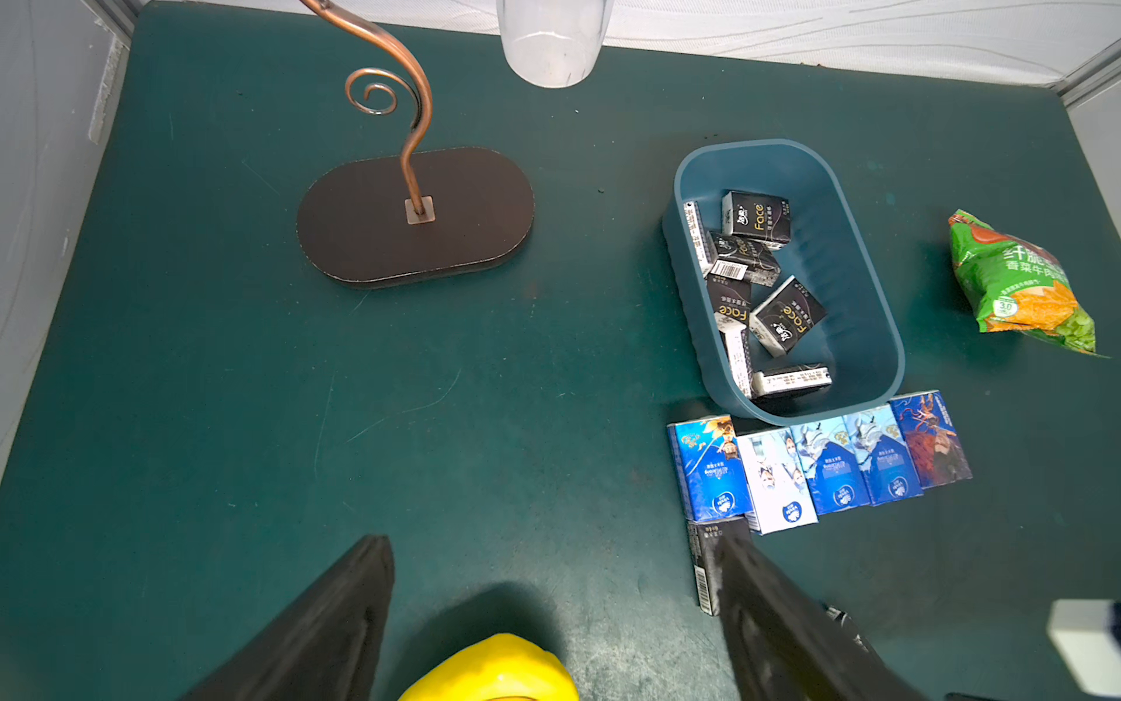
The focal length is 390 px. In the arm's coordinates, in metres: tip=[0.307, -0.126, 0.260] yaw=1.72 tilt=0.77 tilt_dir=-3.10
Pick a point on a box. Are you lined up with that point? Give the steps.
Box: at (706, 448)
Where the gripper would land if lowered vertically: (524, 496)
Gap right in the picture ≈ 0.150 m
Gap up in the picture ≈ 0.035 m
Picture right, in the arm's axes = (cos(yaw), sin(yaw)) = (cos(1.72), sin(1.72)) = (-0.149, 0.989)
Picture up, in the arm's axes = (-sin(yaw), cos(yaw)) = (-0.989, -0.149)
Move = gap right × picture right + gap up × picture up = 0.150 × (-0.149, 0.989) + 0.035 × (-0.989, -0.149) = (-0.057, 0.143) m
Goal = tip + move = (0.307, -0.126) + (-0.057, 0.143) = (0.250, 0.017) m
Distance to move = √((-0.057)² + 0.143²) = 0.154 m
Lined up (within 0.02 m)? 0.154 ≥ 0.02, so no
